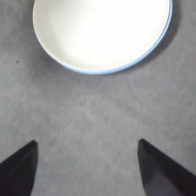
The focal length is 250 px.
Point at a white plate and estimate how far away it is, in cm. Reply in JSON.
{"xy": [101, 11], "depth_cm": 40.0}
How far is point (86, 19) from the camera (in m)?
0.401
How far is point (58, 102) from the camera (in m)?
0.374
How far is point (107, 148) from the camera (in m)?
0.333
